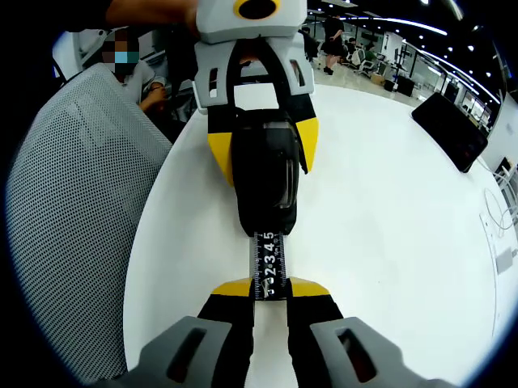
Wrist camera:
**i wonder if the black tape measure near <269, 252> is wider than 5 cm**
No.

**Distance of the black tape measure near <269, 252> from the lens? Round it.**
About 0.13 m.

